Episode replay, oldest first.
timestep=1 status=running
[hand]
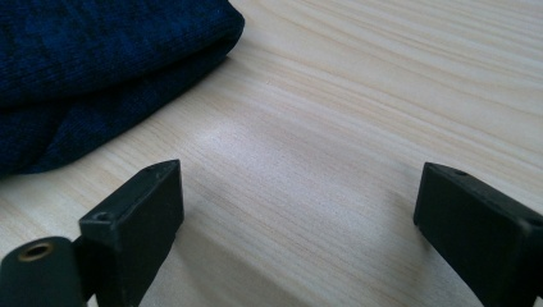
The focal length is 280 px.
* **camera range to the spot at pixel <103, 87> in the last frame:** 4.2 in
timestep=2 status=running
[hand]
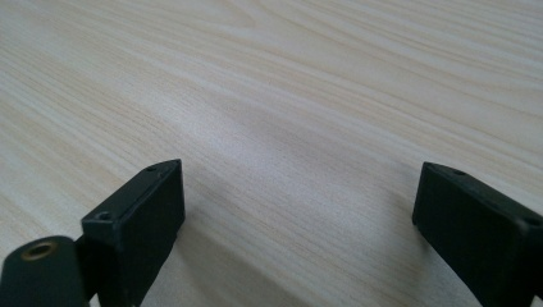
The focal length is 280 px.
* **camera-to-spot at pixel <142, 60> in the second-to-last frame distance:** 4.3 in
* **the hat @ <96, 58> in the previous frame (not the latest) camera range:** 4.0 in
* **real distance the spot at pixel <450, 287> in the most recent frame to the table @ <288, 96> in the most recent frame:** 3.8 in
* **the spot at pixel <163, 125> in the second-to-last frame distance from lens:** 4.8 in
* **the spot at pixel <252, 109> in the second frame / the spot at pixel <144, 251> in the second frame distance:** 3.1 in
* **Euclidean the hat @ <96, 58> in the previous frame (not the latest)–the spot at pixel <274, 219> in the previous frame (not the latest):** 3.5 in
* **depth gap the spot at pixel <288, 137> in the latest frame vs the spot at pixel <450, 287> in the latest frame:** 1.1 in
